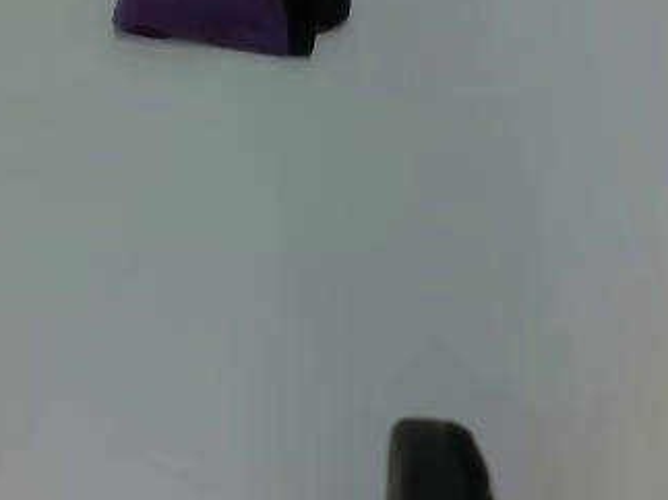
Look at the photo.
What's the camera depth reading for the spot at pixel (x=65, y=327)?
50.7 cm
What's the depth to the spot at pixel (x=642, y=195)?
56.7 cm
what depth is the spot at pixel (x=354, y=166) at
55.9 cm
